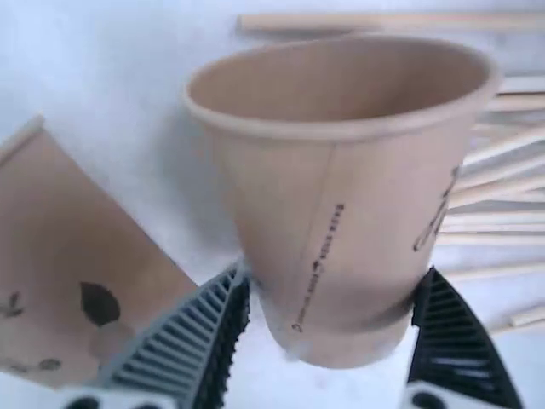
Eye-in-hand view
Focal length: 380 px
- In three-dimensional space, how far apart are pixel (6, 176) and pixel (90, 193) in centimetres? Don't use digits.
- Three centimetres.
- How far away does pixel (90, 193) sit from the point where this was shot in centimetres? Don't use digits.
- Sixteen centimetres.
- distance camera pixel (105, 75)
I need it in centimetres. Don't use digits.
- Fourteen centimetres.
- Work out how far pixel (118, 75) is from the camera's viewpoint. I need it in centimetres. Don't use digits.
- Fourteen centimetres.
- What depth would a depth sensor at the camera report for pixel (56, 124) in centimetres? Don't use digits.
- Fourteen centimetres.
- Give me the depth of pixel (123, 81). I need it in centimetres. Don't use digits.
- Fourteen centimetres.
